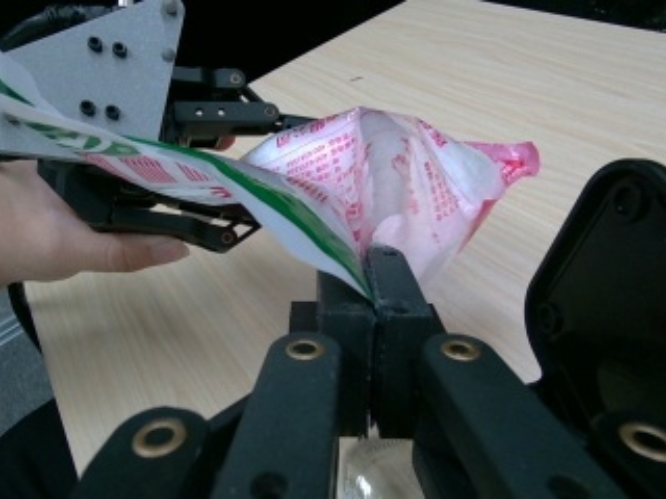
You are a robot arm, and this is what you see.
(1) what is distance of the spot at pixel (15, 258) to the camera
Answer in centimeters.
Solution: about 21.1 cm
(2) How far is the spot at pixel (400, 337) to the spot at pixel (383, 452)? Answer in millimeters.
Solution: about 171 mm
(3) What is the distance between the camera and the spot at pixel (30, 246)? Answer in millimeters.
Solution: about 204 mm
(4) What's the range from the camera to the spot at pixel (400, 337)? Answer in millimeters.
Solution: about 78 mm
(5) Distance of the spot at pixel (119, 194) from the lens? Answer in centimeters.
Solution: about 18.6 cm
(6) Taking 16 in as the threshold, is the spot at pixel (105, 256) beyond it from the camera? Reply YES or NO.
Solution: NO
